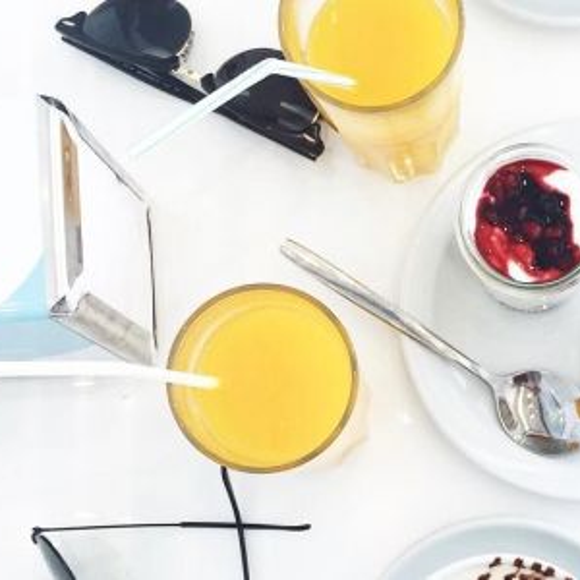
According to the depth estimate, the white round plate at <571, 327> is 80.0 cm from the camera.
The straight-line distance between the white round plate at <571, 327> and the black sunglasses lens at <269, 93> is 17.9 cm.
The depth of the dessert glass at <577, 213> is 74.8 cm.
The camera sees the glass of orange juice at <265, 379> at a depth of 74.5 cm.
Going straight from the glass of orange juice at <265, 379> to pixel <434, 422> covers 8.3 cm.
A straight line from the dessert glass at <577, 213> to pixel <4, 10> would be 28.3 cm long.
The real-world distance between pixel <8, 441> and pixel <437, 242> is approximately 21.8 cm.
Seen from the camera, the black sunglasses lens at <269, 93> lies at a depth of 77.9 cm.
